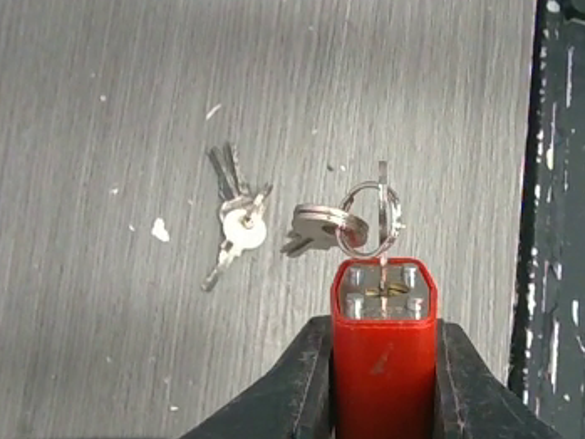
Estimate the camera's range to the spot at pixel [331, 411]. [inches] Round it. Answer in a sentence.
=> The distance between the lens and the spot at pixel [331, 411] is 4 in.
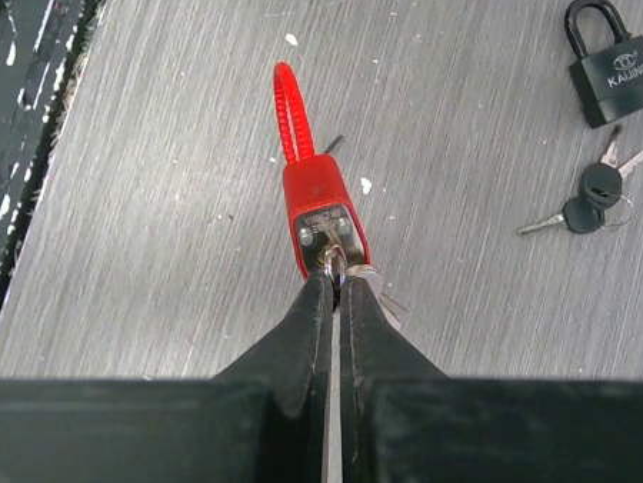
Estimate the camera's range to the spot at pixel [177, 70]. [inches] Round it. Answer in a sentence.
=> The distance between the lens and the spot at pixel [177, 70] is 14 in.
